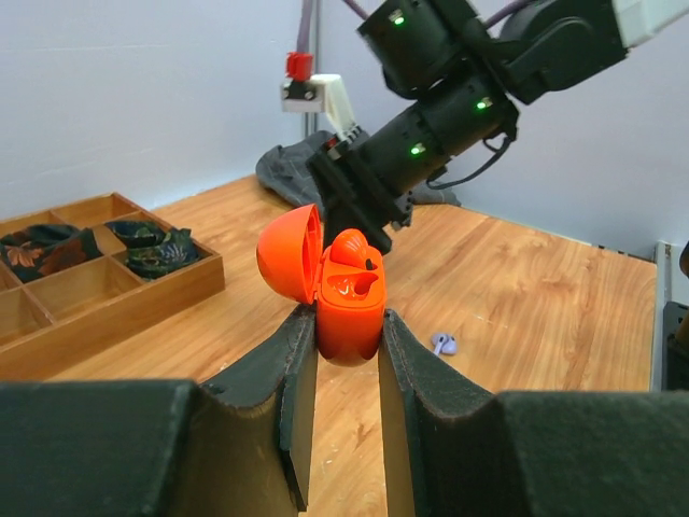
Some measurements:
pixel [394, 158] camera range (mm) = 333
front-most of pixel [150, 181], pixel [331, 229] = pixel [331, 229]
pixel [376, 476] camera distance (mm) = 318
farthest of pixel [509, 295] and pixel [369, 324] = pixel [509, 295]
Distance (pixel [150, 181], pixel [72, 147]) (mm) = 130
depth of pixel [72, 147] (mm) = 578
